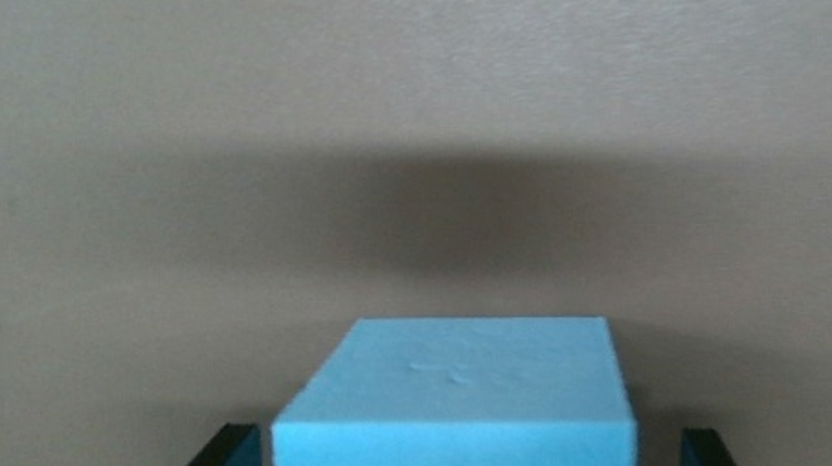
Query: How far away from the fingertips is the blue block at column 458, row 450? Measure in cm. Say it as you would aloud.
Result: Five centimetres
